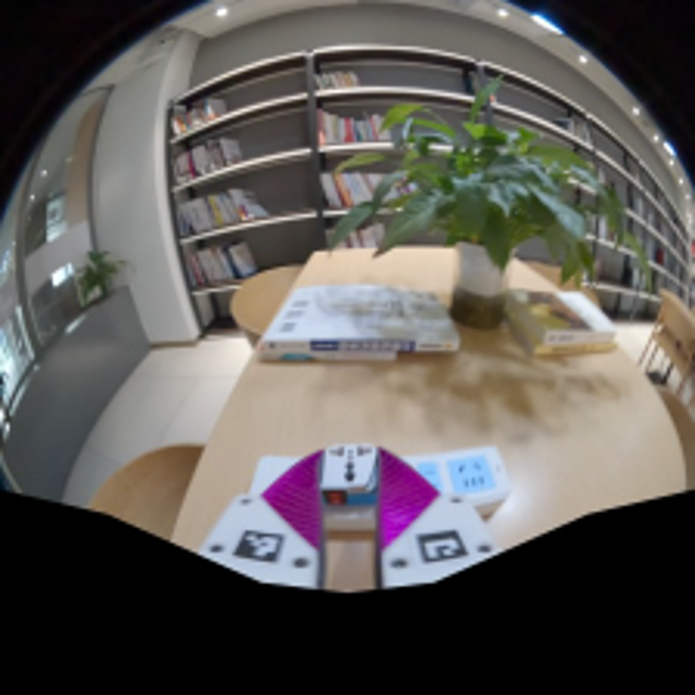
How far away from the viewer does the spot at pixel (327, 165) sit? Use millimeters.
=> 1483
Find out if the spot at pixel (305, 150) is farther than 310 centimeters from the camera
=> No.
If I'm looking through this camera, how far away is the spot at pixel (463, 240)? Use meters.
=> 0.347
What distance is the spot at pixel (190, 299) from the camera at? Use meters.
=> 1.840
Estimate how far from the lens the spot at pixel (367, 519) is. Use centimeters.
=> 15.8
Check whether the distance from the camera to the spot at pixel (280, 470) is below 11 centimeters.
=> No.
